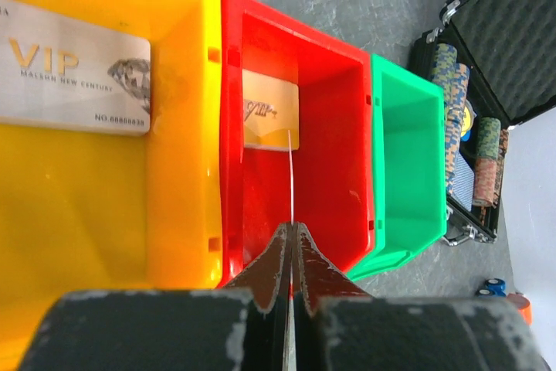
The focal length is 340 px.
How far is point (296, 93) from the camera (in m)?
0.273
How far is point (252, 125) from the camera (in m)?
0.245
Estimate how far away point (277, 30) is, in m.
0.185
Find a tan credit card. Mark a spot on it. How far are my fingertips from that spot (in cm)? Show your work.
Where the fingertips would meet: pixel (292, 228), depth ≈ 14.9 cm
Tan credit card: pixel (269, 92), depth ≈ 25.4 cm
Ahead = object depth − fingertip depth = 25.4 − 14.9 = 10.5 cm
Right of the fingertips ≈ -1.8 cm
Down from the fingertips ≈ -9.0 cm
Straight-line distance = √(ahead² + right² + down²) = √(10.5² + (-1.8)² + (-9.0)²) = 13.9 cm
